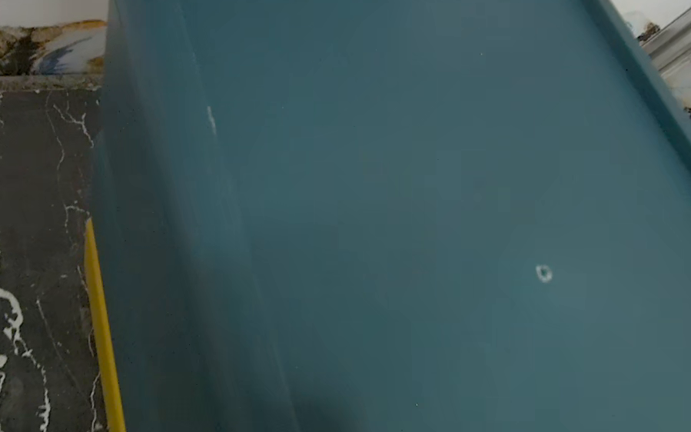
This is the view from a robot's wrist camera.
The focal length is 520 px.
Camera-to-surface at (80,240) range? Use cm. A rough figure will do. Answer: Approximately 30 cm.
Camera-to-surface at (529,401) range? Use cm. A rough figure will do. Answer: Approximately 13 cm.
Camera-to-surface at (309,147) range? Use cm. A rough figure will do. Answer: Approximately 13 cm.
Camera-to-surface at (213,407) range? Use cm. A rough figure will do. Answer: Approximately 10 cm.
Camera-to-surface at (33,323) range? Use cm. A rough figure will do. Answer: Approximately 27 cm.
